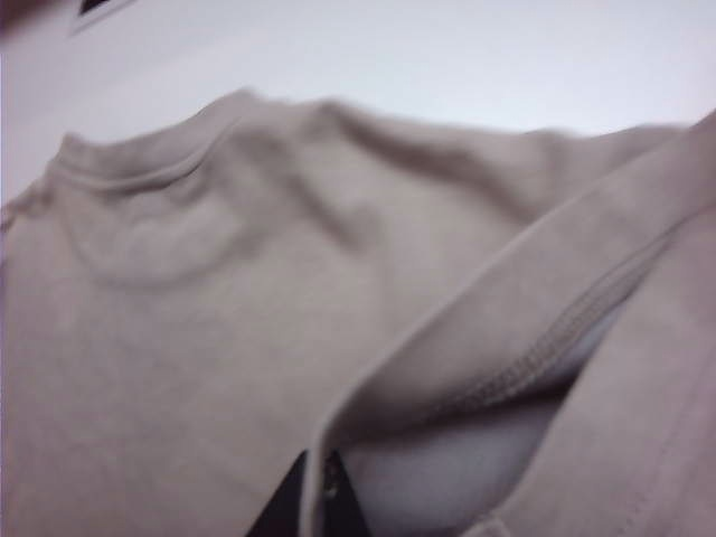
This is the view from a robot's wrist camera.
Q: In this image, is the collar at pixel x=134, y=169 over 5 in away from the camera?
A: yep
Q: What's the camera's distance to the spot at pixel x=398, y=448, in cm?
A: 16.0 cm
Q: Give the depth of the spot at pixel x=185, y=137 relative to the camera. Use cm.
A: 27.9 cm
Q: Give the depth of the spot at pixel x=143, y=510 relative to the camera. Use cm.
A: 23.2 cm
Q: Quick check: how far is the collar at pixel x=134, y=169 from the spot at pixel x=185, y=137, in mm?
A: 43 mm
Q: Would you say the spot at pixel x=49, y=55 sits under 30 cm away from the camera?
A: nope
